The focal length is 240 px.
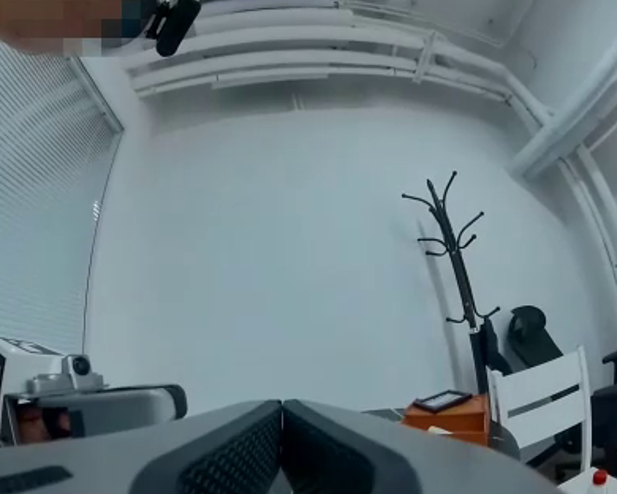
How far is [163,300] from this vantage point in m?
1.060

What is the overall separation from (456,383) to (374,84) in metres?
2.306

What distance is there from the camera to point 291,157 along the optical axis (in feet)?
4.864

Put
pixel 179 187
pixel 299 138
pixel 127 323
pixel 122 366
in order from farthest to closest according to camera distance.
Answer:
pixel 299 138
pixel 179 187
pixel 127 323
pixel 122 366

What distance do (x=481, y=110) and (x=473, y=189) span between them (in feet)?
4.034

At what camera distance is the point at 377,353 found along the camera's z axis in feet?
3.413

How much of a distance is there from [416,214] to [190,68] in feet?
5.612

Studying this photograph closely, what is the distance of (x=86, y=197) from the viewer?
863 mm

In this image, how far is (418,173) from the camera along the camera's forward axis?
1.519m

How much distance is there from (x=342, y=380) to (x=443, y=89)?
2.707m

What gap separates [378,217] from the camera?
134.4cm

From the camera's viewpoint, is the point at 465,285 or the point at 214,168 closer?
the point at 465,285

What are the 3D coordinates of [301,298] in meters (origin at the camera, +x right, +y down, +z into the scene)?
(-0.032, 0.246, 1.123)

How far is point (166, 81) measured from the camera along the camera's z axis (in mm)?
1331

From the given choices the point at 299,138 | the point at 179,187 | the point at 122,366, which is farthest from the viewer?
the point at 299,138

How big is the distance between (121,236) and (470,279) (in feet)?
6.398

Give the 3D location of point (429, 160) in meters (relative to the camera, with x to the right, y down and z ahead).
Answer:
(0.843, -0.614, 1.583)

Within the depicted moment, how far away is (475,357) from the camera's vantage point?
0.898 m

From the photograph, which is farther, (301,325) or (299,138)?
(299,138)

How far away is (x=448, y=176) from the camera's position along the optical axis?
1.541m

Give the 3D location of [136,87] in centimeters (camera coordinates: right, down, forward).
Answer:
(-112.0, -113.3, 126.6)

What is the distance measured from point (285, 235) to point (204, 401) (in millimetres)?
916

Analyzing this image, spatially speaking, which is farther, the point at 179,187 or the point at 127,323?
the point at 179,187
